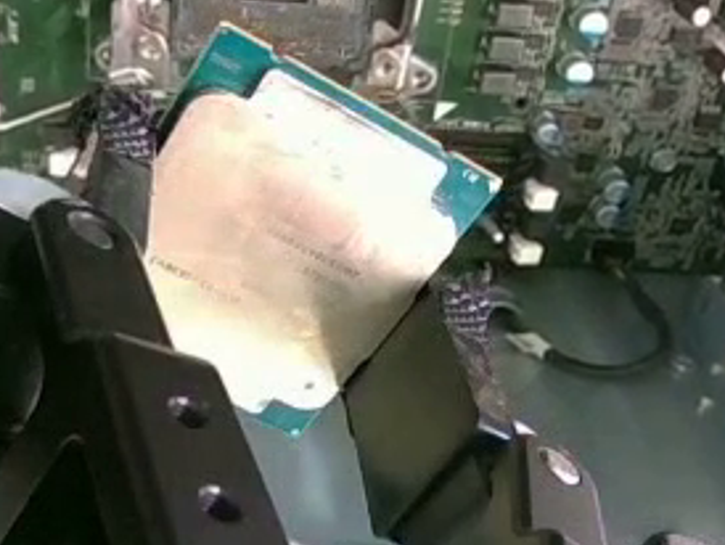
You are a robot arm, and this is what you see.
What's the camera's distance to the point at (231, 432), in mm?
86 mm from the camera.
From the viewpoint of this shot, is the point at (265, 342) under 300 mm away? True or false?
True
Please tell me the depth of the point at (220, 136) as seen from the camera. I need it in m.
It's roughly 0.134 m from the lens.
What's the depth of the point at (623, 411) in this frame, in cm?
That's 31.2 cm.
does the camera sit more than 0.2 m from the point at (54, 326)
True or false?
False
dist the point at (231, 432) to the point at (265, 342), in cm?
I'd say 6.3 cm.
